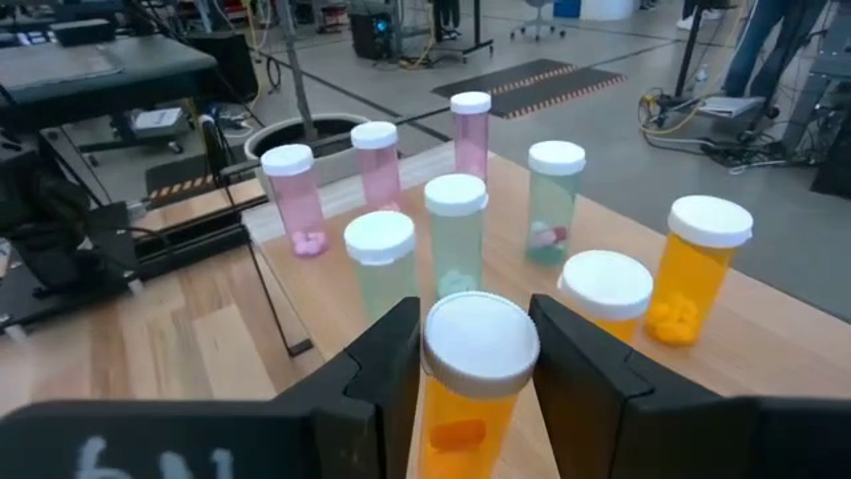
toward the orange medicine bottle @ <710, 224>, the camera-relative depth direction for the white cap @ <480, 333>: farther
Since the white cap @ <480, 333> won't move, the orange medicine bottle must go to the left in the image to meet it.
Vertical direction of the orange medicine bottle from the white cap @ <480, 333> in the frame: up
